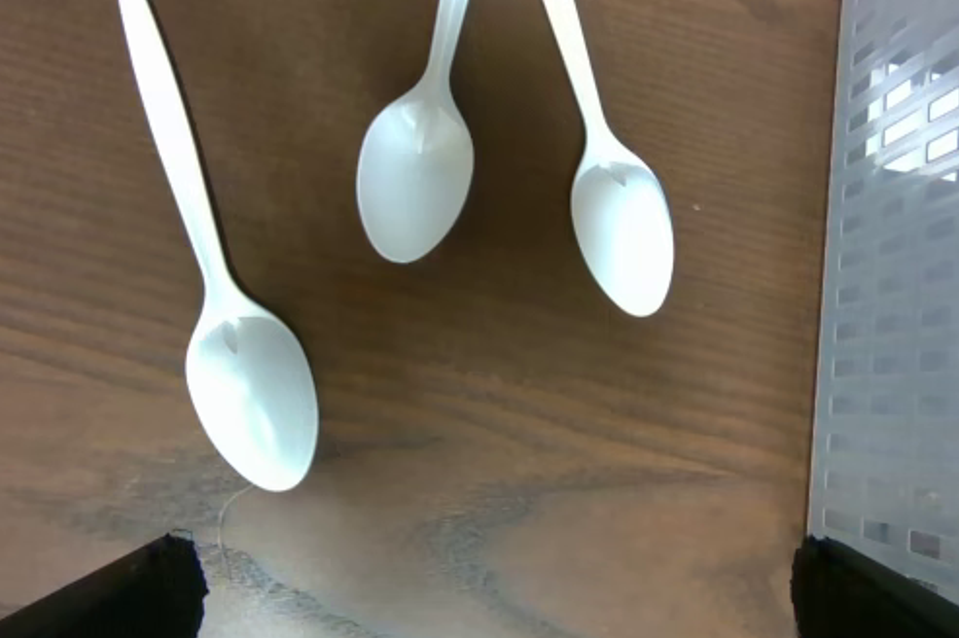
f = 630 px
Q: how far sideways is the close spoon near [246, 366] from the tool tip
Report lengths in centimetres.
A: left by 7.7 centimeters
Q: How far is it, along the gripper's heading, from the fingertips to the close spoon near [246, 366]? Report lengths in centimetres.
A: 10.5 centimeters
